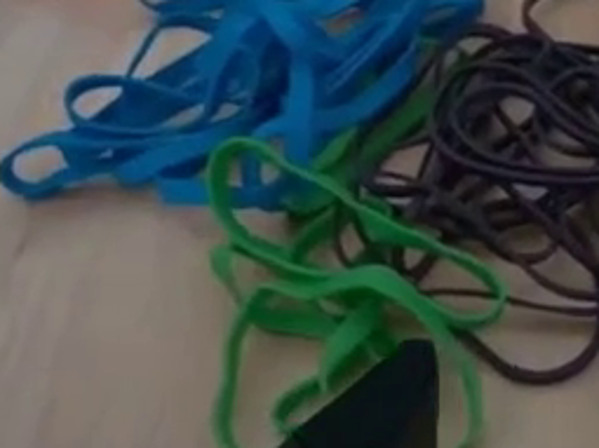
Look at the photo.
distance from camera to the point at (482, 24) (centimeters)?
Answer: 23.0
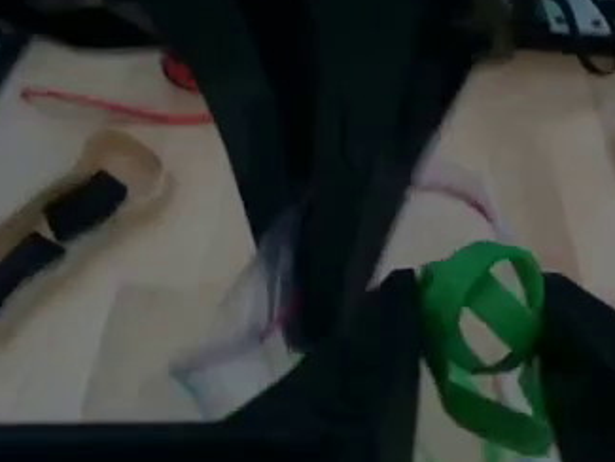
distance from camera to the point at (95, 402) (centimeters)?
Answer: 31.4
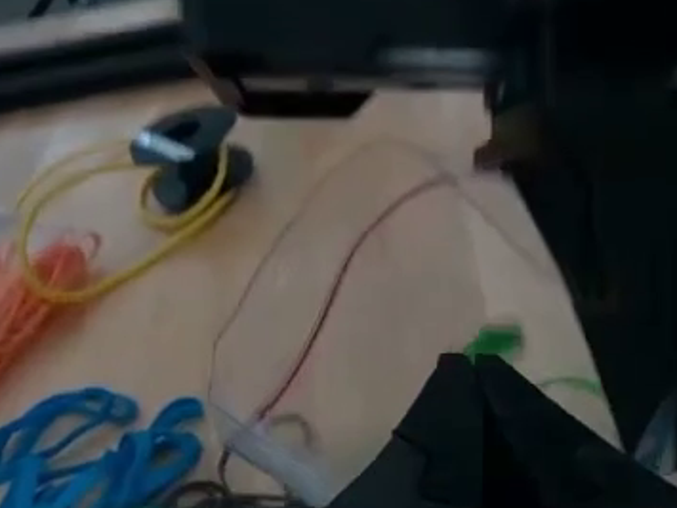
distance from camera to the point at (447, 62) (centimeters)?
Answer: 11.1
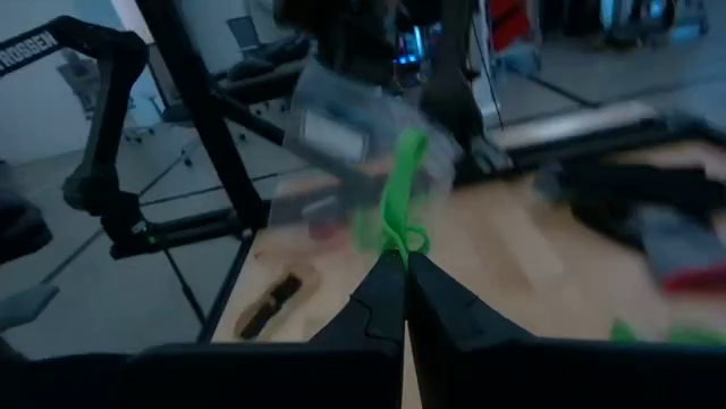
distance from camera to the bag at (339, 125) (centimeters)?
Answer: 28.4
